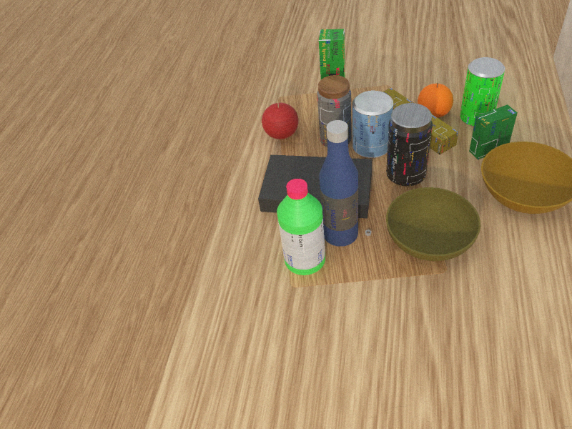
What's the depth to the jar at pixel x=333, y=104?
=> 1.004 meters
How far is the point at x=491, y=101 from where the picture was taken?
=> 1.048 meters
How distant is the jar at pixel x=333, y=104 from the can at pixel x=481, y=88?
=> 0.282 meters
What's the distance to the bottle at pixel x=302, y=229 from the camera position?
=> 0.808 meters
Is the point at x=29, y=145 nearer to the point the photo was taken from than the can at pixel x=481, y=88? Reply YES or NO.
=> NO
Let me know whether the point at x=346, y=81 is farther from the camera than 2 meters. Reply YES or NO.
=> NO
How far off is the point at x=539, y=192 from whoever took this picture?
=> 0.958 meters
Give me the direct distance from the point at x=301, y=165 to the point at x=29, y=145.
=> 1.940 meters
